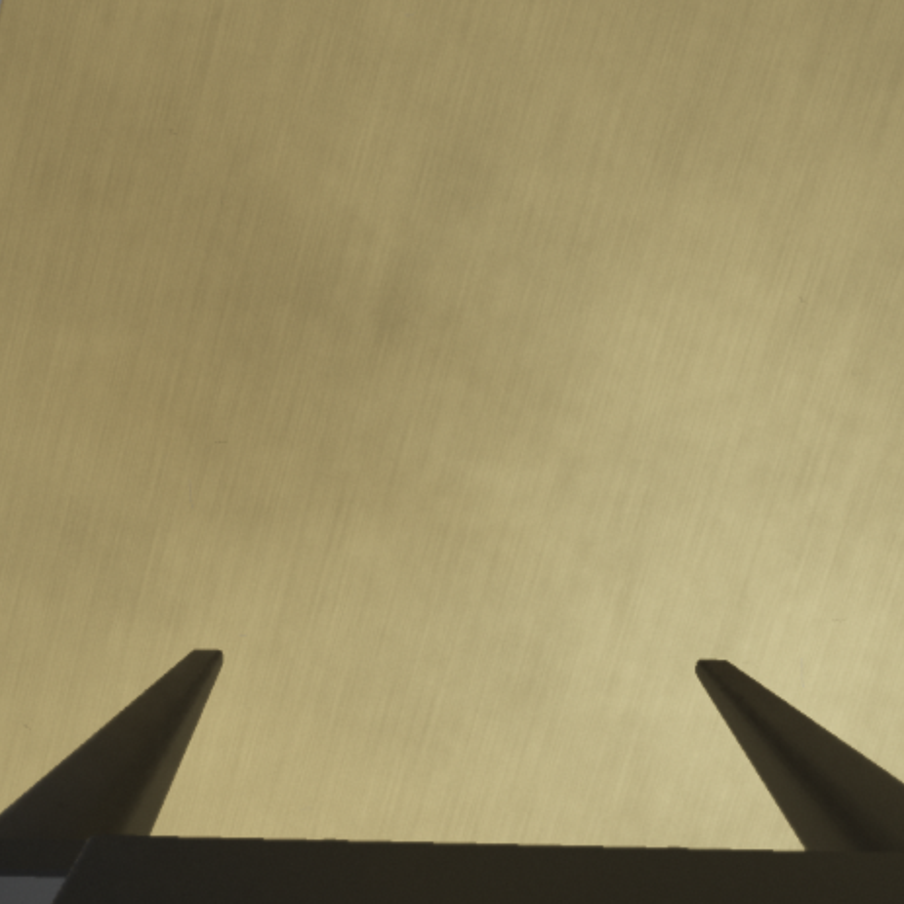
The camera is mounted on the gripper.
<question>Align with the surface at x=344, y=450: left or right? Reply in plain English.</question>
<answer>Left, no doubt.</answer>
<question>Up or down in my own frame, to aim at the surface at x=344, y=450? Reply in plain English.</question>
<answer>Nudge it up.</answer>
<question>sideways move needed to align with the surface at x=660, y=36 in mm? Roughly is fine. Reply in plain English.</question>
<answer>My estimate is 52 millimeters to the right.</answer>
